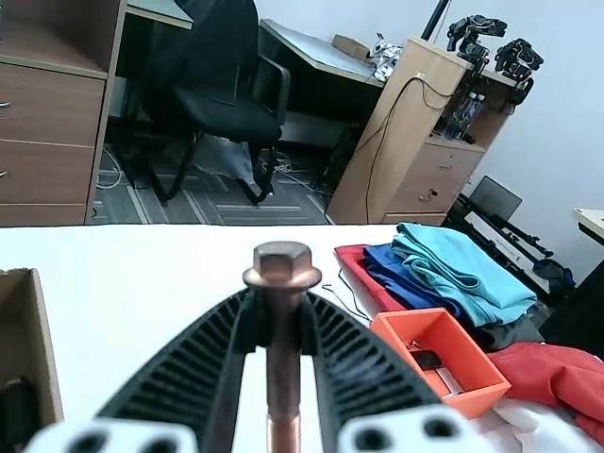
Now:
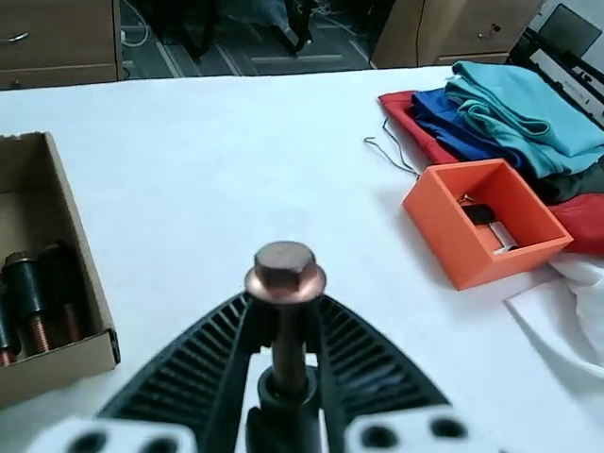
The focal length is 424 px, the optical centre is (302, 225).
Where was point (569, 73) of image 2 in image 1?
[499, 233]
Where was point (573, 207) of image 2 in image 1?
[508, 354]
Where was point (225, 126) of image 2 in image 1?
[195, 269]
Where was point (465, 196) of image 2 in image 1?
[413, 342]
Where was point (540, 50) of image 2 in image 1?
[472, 212]
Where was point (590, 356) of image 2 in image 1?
out of view
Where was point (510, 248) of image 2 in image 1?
[457, 393]
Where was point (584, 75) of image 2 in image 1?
[512, 235]
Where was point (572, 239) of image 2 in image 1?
[510, 385]
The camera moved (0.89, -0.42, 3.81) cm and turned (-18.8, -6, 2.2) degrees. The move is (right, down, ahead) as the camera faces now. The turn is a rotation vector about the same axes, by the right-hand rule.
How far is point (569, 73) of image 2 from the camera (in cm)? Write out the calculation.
Match in image 1: (499, 233)
Lens distortion: small
Corrected for the turn = (499, 233) rotated by (18.8, 6, -2.2) degrees = (566, 76)
Parallax in x = 566 - 569 = -3 px, too small to triangulate
Depth by eye ≈ 231.5 cm
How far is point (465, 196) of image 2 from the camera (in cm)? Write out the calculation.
Match in image 1: (413, 342)
Lens distortion: small
Corrected for the turn = (413, 342) rotated by (18.8, 6, -2.2) degrees = (459, 196)
Parallax in x = 459 - 465 = -6 px, too small to triangulate
Depth by eye ≈ 44.5 cm
